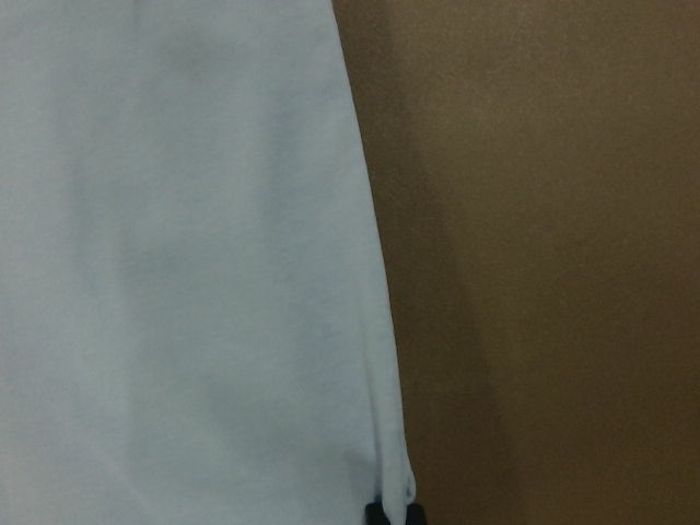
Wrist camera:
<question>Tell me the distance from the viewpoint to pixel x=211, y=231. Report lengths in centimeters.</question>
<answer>approximately 17.0 centimeters</answer>
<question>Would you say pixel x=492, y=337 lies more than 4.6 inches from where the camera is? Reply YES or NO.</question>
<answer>YES</answer>
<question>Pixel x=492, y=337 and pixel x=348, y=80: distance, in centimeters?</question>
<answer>approximately 9.6 centimeters</answer>
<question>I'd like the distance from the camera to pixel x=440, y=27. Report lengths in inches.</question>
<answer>approximately 6.5 inches</answer>
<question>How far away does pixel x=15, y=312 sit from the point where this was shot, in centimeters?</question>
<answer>approximately 17.4 centimeters</answer>
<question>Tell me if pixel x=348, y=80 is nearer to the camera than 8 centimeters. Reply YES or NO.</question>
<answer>NO</answer>
